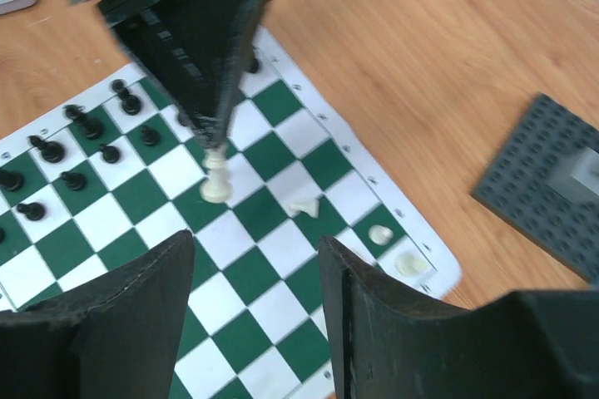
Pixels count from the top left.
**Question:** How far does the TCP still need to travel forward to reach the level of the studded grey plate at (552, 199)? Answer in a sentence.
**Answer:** The studded grey plate at (552, 199) lies ahead of the gripper tips, along the gripper axis, by 12.0 cm.

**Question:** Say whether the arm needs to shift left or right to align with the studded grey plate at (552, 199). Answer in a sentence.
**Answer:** The lateral correction needed for the studded grey plate at (552, 199) is to the right.

